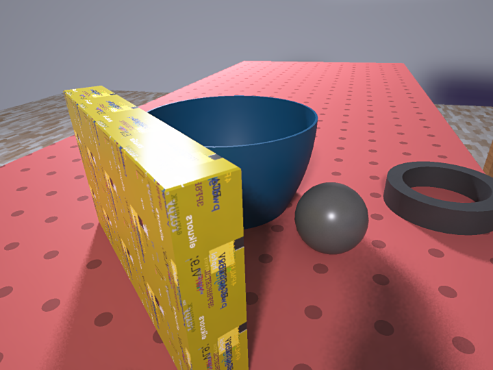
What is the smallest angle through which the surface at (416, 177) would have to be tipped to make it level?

90 deg

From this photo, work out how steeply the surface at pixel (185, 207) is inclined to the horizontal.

90 deg

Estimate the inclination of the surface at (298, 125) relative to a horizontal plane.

83 deg

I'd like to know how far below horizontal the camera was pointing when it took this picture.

27 deg

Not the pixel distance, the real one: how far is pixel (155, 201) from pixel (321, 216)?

5.8 inches

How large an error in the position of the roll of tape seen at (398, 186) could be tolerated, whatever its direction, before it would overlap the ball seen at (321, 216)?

2.4 inches

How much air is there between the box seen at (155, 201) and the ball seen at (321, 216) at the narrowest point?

3.5 inches

